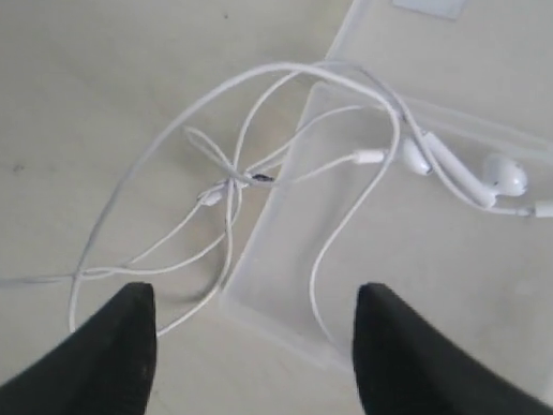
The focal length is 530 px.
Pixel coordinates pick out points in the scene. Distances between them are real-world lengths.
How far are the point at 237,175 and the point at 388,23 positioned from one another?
3.26 inches

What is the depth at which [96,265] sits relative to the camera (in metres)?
0.239

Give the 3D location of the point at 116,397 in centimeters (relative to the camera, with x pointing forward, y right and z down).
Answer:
(9.1, -2.7, 3.2)

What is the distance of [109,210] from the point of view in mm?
237

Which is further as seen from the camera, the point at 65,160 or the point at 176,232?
the point at 65,160

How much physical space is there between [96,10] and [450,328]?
21.4 cm

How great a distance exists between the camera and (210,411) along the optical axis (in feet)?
0.696

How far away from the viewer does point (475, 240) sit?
18.0cm

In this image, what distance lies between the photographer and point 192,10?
0.234 m

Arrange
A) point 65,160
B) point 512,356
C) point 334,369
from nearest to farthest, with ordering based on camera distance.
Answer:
point 512,356 → point 334,369 → point 65,160

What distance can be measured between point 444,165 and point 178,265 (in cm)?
11.2

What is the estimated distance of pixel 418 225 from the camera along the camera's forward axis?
18.7cm

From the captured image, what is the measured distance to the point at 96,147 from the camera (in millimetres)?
245

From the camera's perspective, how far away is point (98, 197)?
0.242 m

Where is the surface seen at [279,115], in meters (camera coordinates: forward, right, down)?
(0.211, 0.001, -0.037)

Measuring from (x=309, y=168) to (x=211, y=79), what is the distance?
62mm

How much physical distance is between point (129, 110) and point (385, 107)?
0.386 feet

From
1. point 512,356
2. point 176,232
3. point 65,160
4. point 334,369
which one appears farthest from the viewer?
point 65,160

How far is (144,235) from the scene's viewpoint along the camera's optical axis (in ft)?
0.757

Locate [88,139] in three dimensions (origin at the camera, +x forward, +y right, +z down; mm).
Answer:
(247, -90, -32)

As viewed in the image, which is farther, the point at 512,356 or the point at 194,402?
the point at 194,402

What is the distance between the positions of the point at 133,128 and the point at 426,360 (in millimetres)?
186

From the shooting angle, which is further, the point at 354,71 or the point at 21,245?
the point at 21,245
